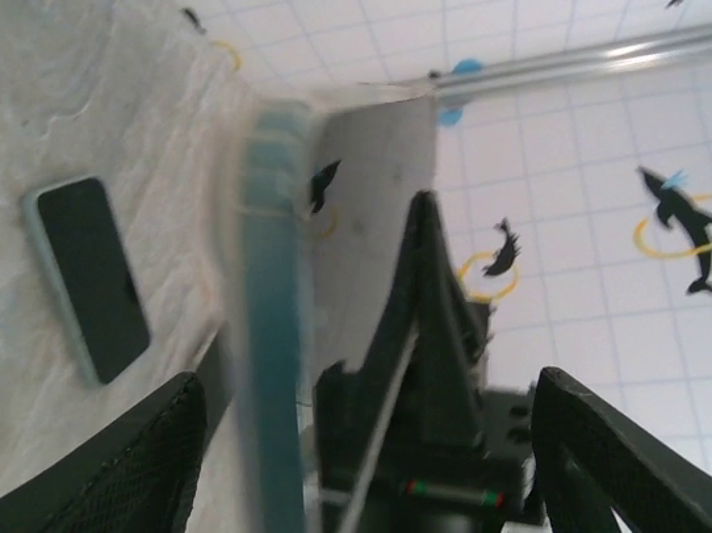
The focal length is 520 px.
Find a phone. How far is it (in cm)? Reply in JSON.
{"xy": [70, 221], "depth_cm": 35.5}
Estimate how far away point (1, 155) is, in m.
0.322
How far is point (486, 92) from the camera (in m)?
0.771
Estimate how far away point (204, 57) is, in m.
0.604
